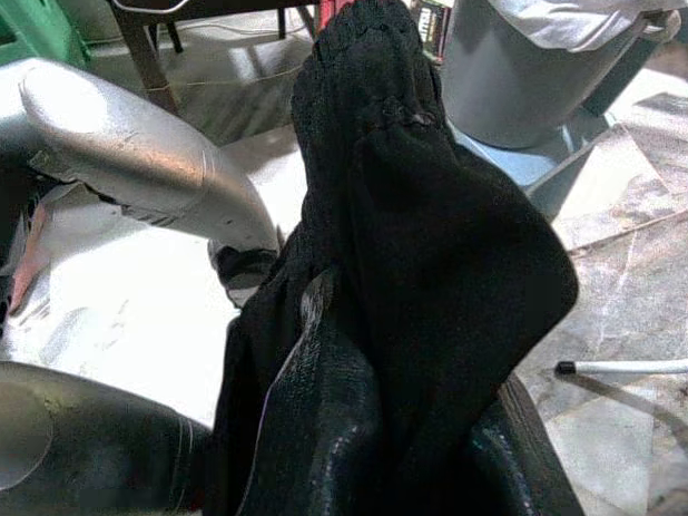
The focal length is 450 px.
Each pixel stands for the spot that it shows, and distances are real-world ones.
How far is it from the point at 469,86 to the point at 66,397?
27.44 inches

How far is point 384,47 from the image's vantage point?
82 mm

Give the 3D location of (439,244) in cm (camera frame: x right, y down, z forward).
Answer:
(1.3, -0.2, 6.3)

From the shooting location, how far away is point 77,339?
3.017 ft

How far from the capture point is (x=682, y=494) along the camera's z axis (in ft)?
2.728

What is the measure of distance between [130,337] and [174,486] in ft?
2.165

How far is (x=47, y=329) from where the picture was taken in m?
0.928

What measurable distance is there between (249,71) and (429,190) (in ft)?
4.312

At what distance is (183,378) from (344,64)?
902mm

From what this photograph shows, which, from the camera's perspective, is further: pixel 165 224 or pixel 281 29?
pixel 281 29

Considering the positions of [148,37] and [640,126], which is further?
[640,126]

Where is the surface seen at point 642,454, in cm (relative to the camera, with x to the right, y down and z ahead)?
(56.7, 37.2, 85.8)

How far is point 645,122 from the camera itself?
49.01 inches

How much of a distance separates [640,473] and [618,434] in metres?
0.071

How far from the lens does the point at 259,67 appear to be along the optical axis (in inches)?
49.44

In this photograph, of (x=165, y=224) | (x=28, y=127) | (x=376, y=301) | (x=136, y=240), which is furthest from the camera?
(x=136, y=240)

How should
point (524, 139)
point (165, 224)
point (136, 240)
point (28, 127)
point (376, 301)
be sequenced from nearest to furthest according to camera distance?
point (376, 301), point (28, 127), point (165, 224), point (524, 139), point (136, 240)

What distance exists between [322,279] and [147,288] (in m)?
0.988

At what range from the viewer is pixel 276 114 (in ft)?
3.861

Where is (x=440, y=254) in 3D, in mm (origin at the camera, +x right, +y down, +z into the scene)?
(13, 0, 63)

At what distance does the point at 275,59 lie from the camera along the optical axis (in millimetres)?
1272

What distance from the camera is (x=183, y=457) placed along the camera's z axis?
1.144 ft

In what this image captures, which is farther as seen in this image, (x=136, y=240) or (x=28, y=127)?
(x=136, y=240)
